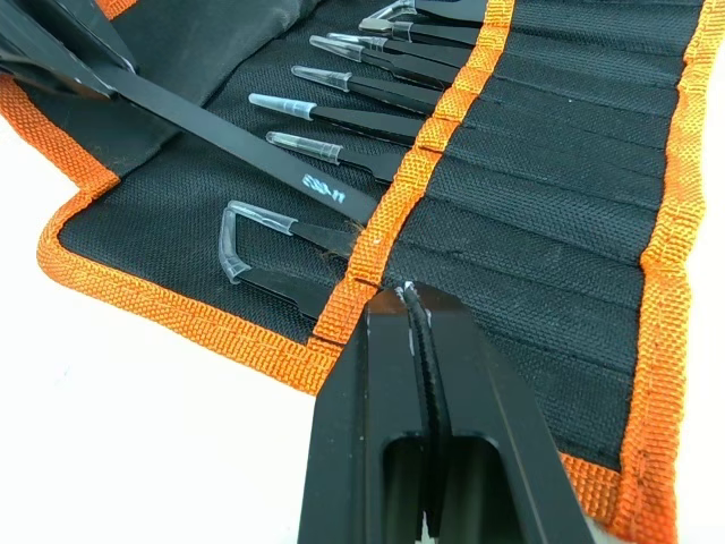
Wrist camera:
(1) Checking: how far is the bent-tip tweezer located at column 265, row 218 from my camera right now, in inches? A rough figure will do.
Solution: 5 inches
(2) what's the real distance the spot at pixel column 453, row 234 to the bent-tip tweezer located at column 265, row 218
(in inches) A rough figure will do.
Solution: 2 inches
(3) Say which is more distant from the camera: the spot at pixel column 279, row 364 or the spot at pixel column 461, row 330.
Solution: the spot at pixel column 279, row 364
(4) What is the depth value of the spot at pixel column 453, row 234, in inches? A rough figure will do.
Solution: 5 inches
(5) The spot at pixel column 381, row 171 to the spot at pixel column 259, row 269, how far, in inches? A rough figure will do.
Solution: 2 inches
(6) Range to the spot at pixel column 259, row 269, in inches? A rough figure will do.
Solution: 5 inches
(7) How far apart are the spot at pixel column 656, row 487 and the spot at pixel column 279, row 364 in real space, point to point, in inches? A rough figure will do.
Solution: 3 inches
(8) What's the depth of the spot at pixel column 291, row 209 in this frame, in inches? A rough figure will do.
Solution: 5 inches
